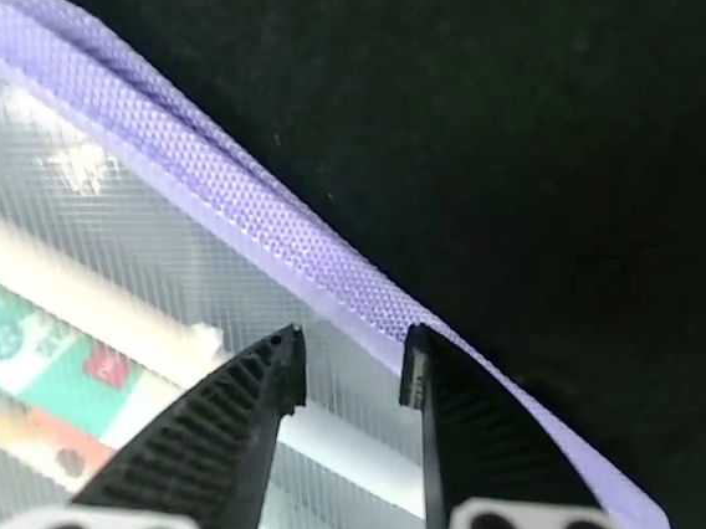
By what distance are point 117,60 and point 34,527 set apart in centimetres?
10.0

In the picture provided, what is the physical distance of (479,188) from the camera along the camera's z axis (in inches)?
5.37

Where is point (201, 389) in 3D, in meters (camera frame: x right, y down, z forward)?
(-0.030, 0.025, 0.113)

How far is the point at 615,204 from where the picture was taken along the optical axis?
13.3 cm

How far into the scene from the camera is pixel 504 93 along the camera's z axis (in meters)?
0.127

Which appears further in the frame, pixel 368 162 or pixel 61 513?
pixel 368 162

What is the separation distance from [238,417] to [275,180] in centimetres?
6.0

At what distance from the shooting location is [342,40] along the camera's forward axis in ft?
0.416

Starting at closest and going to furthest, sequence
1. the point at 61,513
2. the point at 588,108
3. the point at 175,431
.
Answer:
the point at 61,513 → the point at 175,431 → the point at 588,108

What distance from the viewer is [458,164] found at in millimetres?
135

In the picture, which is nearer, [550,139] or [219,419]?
[219,419]

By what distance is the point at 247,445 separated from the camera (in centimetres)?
9.8

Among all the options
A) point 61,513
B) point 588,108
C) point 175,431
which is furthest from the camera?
point 588,108

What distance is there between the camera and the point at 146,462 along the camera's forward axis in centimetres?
9.3

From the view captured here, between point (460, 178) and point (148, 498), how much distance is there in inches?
3.75

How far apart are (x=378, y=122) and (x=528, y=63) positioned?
35 mm

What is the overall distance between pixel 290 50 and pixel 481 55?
0.141ft

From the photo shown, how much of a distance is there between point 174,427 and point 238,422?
11mm

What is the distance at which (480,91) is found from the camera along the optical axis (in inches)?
5.00

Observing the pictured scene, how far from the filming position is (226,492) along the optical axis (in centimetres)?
8.7

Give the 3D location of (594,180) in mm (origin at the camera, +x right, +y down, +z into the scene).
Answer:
(56, -19, 132)

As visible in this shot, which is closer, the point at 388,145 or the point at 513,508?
the point at 513,508

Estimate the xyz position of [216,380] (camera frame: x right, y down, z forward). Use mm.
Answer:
(-28, 24, 115)
